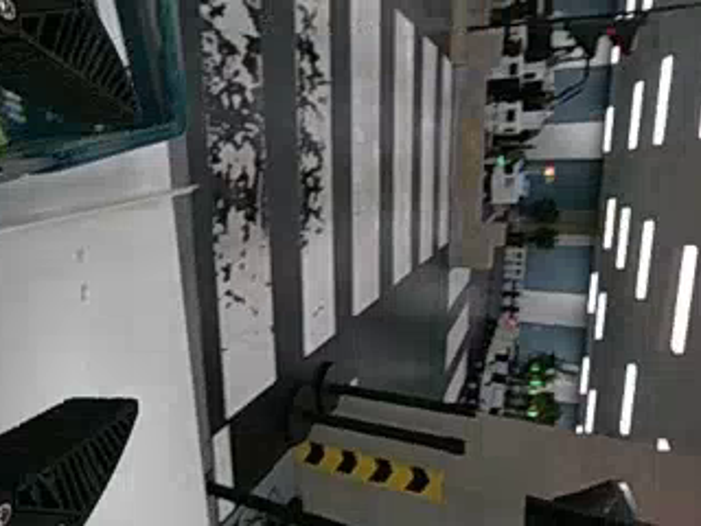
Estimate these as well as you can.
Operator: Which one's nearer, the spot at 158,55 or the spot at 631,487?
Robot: The spot at 158,55
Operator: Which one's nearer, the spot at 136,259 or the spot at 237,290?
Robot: The spot at 136,259
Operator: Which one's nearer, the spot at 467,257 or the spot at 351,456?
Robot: The spot at 351,456
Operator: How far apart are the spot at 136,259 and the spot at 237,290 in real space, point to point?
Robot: Approx. 1.5 metres
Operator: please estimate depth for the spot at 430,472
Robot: Approx. 2.4 metres
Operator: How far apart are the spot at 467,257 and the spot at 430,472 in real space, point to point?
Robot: Approx. 4.4 metres
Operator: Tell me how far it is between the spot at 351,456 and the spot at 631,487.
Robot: Approx. 1.3 metres
